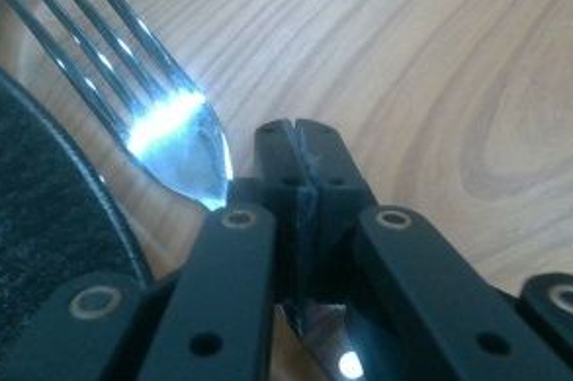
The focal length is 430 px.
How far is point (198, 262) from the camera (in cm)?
6.8
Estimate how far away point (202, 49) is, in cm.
10.8
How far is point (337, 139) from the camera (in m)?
0.095
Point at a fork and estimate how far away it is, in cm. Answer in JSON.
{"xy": [167, 133], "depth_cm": 10.6}
